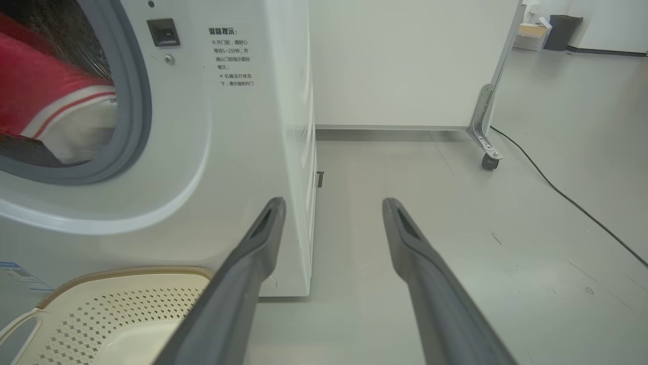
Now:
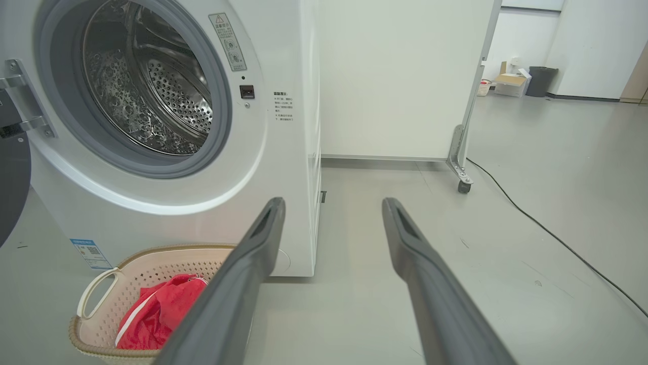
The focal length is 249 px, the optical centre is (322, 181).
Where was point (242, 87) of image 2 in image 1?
[153, 24]
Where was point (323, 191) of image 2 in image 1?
[319, 172]
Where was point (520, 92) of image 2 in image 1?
[538, 45]
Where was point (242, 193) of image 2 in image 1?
[192, 205]
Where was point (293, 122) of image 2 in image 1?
[255, 87]
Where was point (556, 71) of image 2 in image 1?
[580, 20]
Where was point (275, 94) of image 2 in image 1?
[213, 33]
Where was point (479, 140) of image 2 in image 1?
[499, 102]
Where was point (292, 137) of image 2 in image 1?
[257, 116]
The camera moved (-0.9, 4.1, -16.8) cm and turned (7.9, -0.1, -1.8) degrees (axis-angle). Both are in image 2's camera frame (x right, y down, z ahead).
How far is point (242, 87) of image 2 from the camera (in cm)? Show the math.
Match in image 1: (153, 24)
Lens distortion: small
Corrected for the turn = (153, 24) rotated by (-7.9, 0.1, 1.8) degrees = (170, 64)
Disparity in x = 170 - 242 = -72 px
Pixels from centre = 170 - 322 = -152 px
Depth = (focal length * move right - pixels from centre * move ahead) / disparity = (249 * (-0.9) - (-152) * (-16.8)) / (-72) = (-224.1 - 2553.6) / (-72) = -2777.7 / (-72) = 38.6 cm
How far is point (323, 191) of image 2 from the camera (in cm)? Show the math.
Match in image 1: (319, 172)
Lens distortion: small
Corrected for the turn = (319, 172) rotated by (-7.9, 0.1, 1.8) degrees = (319, 206)
Disparity in y = 206 - 191 = 15 px
Pixels from centre = 206 - 181 = 25 px
Depth = (focal length * move down - pixels from centre * move ahead) / disparity = (249 * 4.1 - 25 * (-16.8)) / 15 = (1020.9 - (-420)) / 15 = 1440.9 / 15 = 96.1 cm
